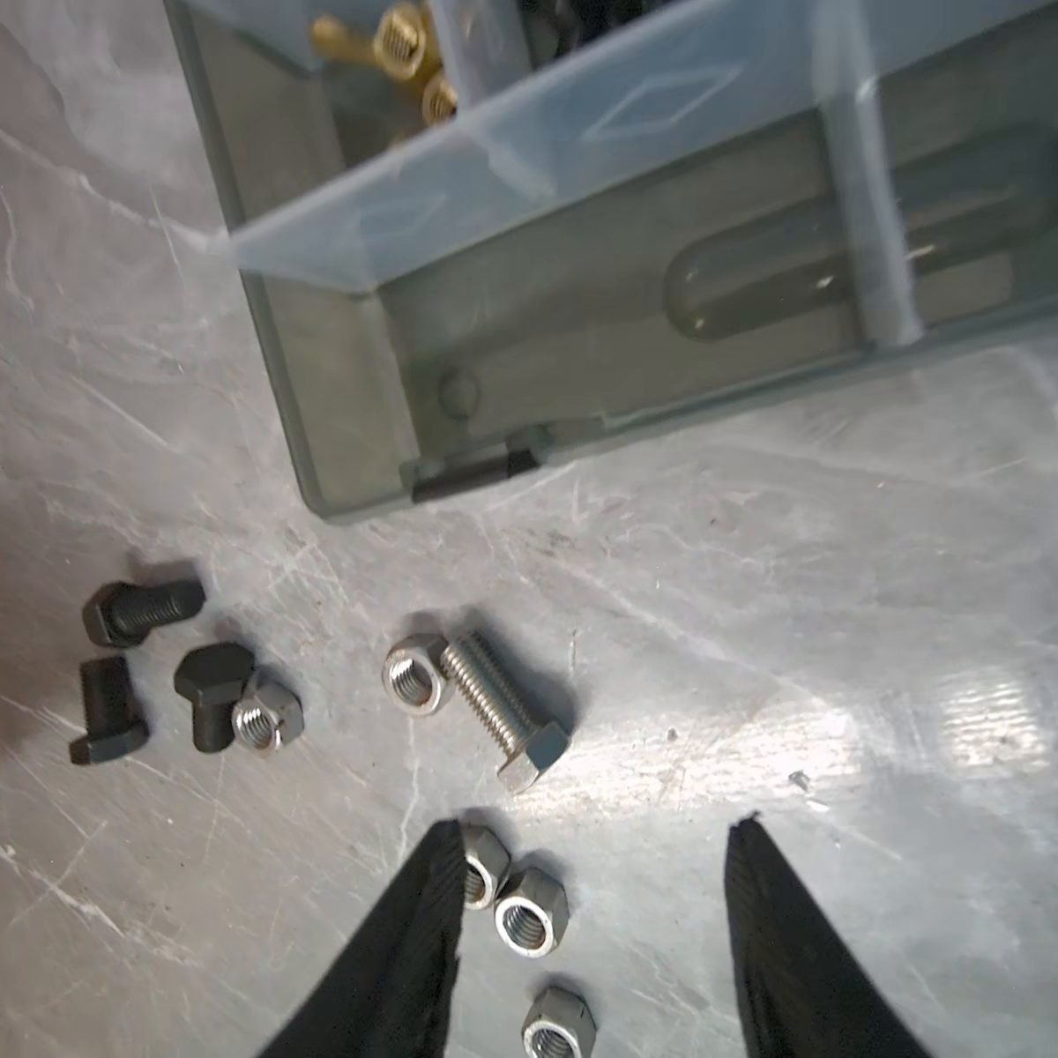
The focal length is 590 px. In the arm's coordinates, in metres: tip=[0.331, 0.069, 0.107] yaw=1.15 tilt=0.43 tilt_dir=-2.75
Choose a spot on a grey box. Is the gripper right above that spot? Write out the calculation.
Grey box: pixel (593, 385)
Spot straight below the gripper: (698, 639)
Gap right in the picture ≈ -0.034 m
Gap up in the picture ≈ 0.073 m
Picture right, in the arm's axes = (cos(yaw), sin(yaw)) = (cos(1.15), sin(1.15)) = (0.408, 0.913)
Picture up, in the arm's axes = (-sin(yaw), cos(yaw)) = (-0.913, 0.408)
Move = gap right · picture right + gap up · picture up = -0.034 · (0.408, 0.913) + 0.073 · (-0.913, 0.408) = (-0.081, -0.001) m
Target = tip + move = (0.331, 0.069) + (-0.081, -0.001) = (0.250, 0.068) m
Distance to move = √((-0.081)² + (-0.001)²) = 0.081 m
Lined up (within 0.02 m)? 0.081 ≥ 0.02, so no
